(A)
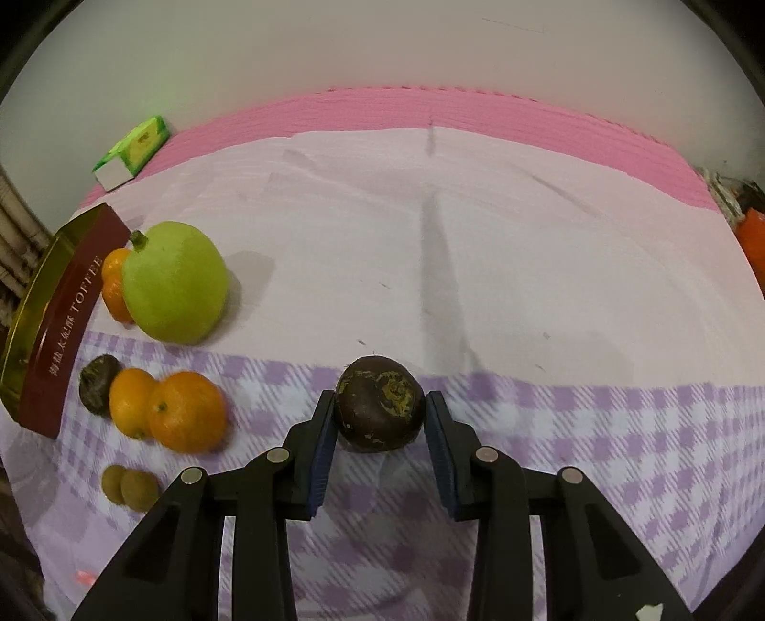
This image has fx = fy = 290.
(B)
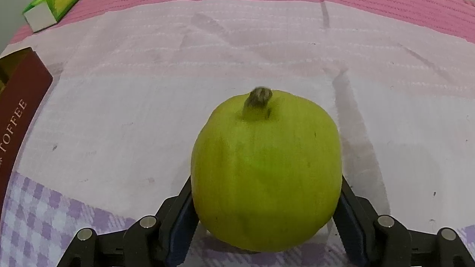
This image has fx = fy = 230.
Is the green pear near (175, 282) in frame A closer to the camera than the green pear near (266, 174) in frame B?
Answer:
No
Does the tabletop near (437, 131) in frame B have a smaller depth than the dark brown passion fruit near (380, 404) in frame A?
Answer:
No
